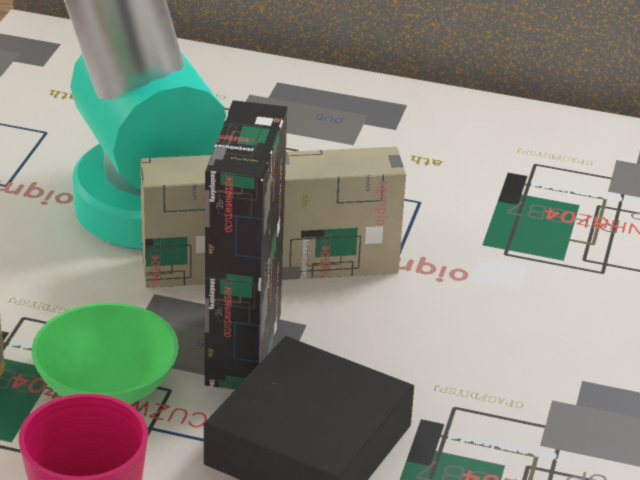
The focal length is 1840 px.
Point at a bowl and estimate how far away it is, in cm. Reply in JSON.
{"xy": [105, 351], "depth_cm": 127.6}
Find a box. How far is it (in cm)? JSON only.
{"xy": [244, 241], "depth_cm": 118.2}
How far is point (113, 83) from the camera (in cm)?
132.0
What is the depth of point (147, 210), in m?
1.305
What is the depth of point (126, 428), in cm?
110.4
